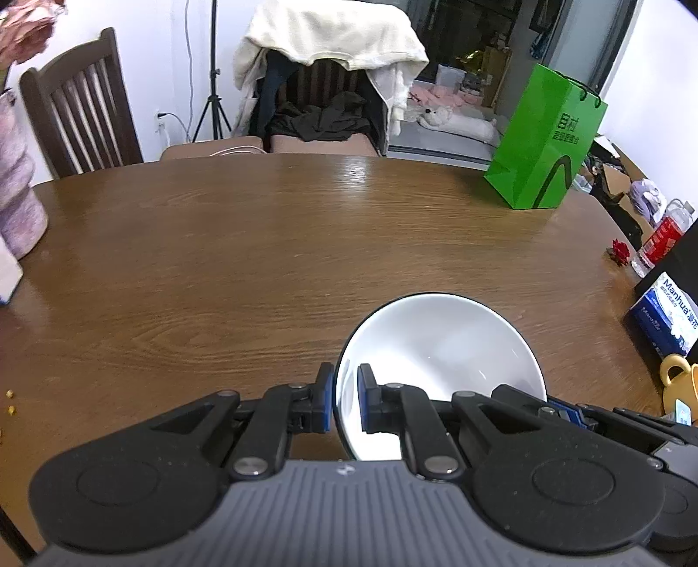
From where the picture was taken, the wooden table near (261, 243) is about 0.393 m away.
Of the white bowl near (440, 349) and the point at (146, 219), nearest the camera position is the white bowl near (440, 349).
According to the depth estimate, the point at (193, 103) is 1.280 m from the camera.
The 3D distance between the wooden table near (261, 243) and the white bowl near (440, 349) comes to 0.276 m.
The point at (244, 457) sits 0.060 m from the camera.
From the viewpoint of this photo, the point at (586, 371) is 0.355 m away.
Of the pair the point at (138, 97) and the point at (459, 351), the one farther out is the point at (138, 97).
